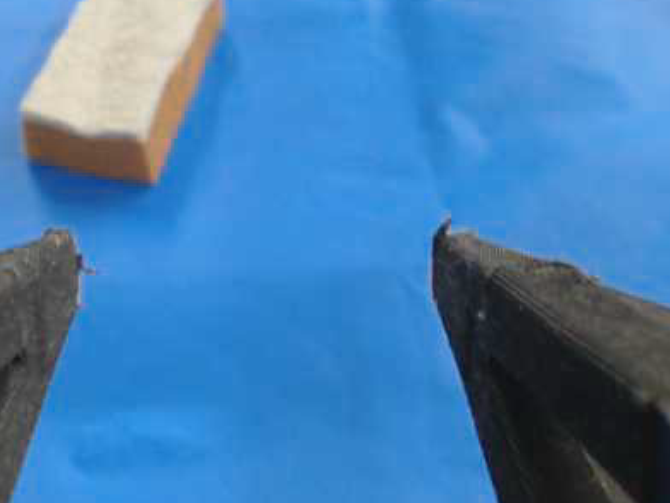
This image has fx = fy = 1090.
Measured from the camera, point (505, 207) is 45 cm away.
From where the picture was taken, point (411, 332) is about 41 cm away.
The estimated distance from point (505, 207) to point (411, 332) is 7 cm.
